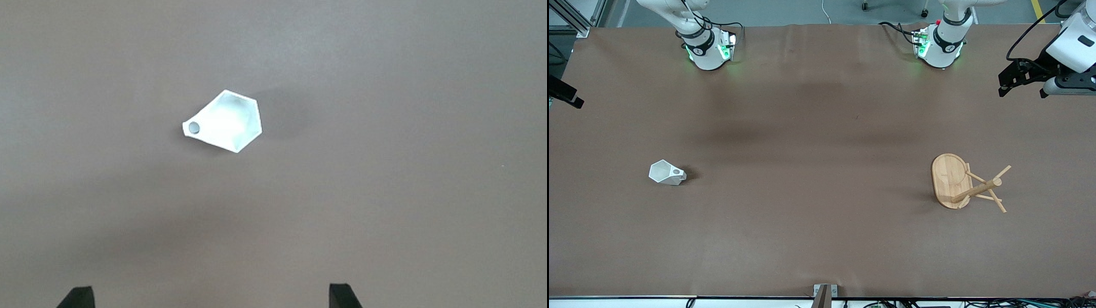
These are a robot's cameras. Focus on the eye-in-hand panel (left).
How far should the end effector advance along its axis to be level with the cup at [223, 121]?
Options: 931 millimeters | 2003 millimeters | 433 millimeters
433 millimeters
